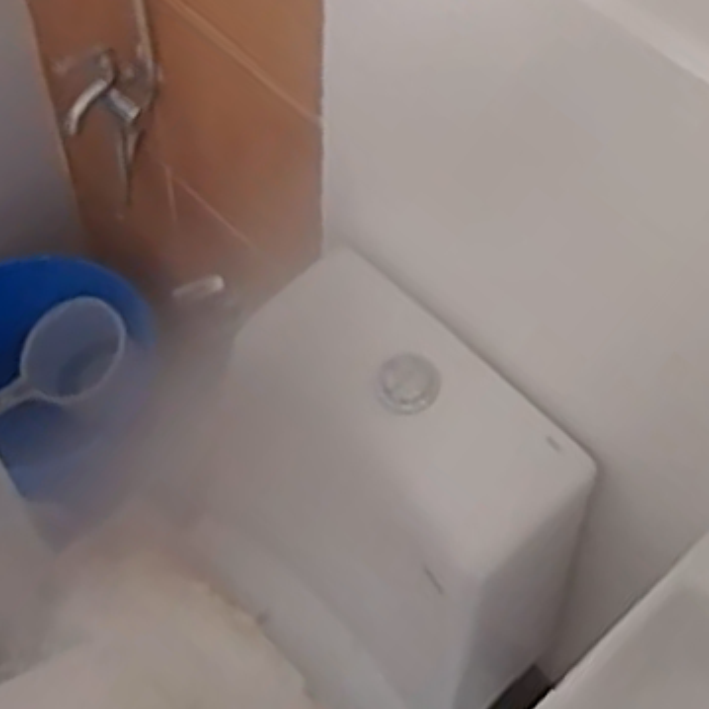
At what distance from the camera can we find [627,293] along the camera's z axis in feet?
3.292

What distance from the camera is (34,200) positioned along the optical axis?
1.800 metres

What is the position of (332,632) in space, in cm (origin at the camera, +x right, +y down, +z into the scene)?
(-2.3, 29.8, 125.2)

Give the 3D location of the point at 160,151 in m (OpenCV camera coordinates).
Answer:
(-0.260, -0.274, 1.489)

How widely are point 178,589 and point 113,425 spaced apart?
53.6cm

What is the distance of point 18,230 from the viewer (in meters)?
1.814

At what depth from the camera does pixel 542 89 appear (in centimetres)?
96.8

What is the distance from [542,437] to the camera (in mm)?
995

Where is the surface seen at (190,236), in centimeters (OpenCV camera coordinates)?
(-22.9, -16.7, 156.3)

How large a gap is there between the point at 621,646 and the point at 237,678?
487 millimetres

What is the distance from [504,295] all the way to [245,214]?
0.554 meters

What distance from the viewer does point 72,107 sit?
1.282m

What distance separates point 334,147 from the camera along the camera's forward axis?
1084mm

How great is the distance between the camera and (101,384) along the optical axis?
171.3 centimetres

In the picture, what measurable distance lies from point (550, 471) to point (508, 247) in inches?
8.33

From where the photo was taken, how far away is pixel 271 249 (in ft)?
4.994
